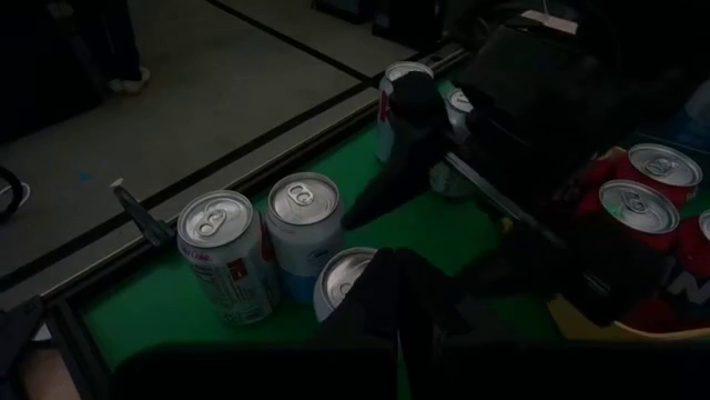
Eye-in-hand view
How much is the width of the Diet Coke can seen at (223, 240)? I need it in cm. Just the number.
5.9

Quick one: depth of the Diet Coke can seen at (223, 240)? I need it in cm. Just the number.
25.3

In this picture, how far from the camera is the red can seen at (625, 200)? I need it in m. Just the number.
0.276

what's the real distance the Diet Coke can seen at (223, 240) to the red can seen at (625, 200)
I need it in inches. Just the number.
12.0

